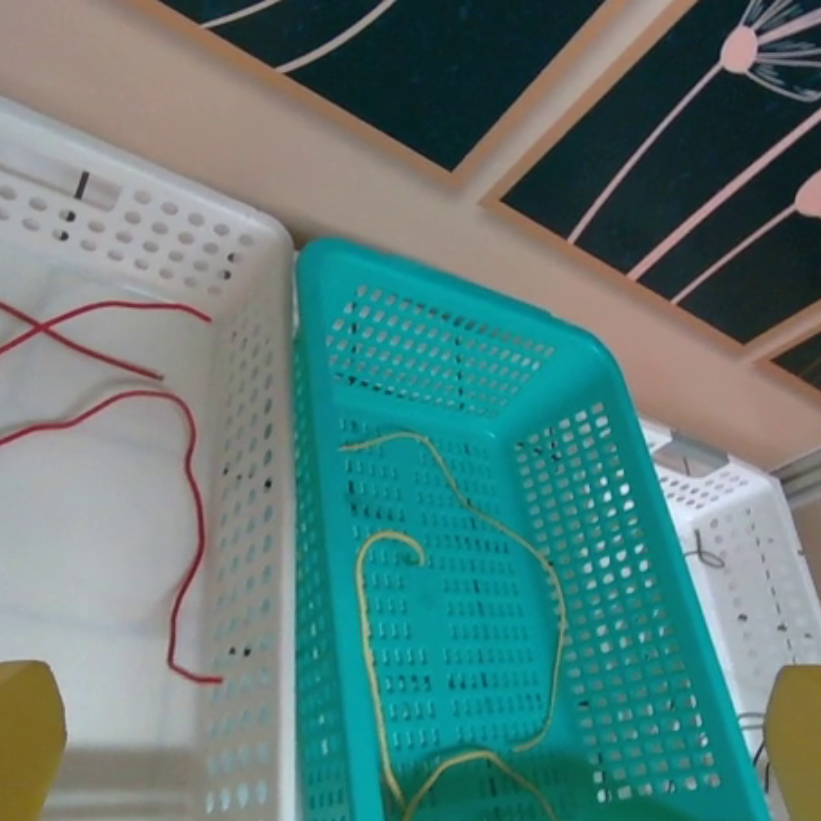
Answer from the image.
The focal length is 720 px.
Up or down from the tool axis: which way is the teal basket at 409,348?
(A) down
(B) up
(A) down
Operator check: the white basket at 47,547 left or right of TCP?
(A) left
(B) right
(A) left
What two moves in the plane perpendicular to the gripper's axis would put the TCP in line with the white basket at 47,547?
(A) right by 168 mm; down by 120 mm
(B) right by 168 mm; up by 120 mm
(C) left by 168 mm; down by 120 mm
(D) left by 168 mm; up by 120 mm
(C) left by 168 mm; down by 120 mm
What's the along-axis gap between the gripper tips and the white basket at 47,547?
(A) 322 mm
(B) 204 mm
(B) 204 mm
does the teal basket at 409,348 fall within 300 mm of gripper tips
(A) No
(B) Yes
(A) No
